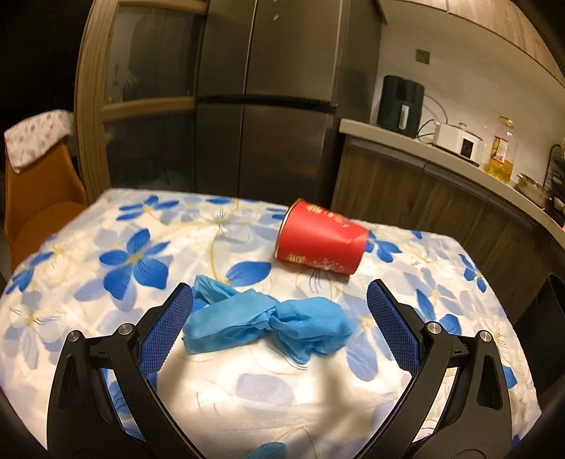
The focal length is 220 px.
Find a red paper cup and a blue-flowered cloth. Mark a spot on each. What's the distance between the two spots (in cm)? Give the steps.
Red paper cup: pixel (314, 236), depth ≈ 20.1 cm
Blue-flowered cloth: pixel (116, 262), depth ≈ 18.4 cm
Offset in the image plane ≈ 21.4 cm
Depth offset = 20.1 - 18.4 = 1.7 cm
Straight-line distance = sqrt(offset in the image plane^2 + depth offset^2) = sqrt(21.4^2 + 1.7^2) = 21.5 cm
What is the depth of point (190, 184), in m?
1.193
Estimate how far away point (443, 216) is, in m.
0.620
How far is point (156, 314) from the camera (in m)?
0.075
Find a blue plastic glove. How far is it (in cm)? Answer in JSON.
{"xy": [309, 326], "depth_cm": 11.9}
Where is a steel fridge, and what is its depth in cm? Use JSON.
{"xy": [285, 69], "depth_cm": 60.3}
